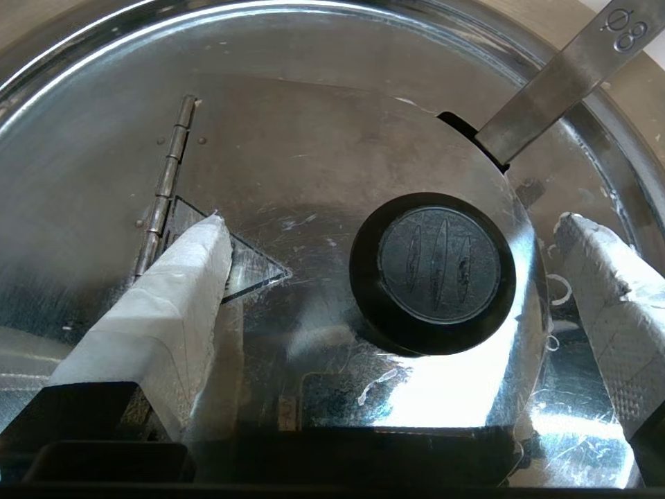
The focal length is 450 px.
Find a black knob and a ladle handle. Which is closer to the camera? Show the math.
Black knob: pixel (438, 266), depth ≈ 10.9 cm
Ladle handle: pixel (569, 66), depth ≈ 12.9 cm
Comparison: 10.9 < 12.9
Answer: black knob
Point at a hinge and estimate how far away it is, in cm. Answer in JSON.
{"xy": [168, 170], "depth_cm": 11.1}
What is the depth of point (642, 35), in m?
0.12
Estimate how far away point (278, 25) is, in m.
0.17
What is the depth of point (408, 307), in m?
0.10
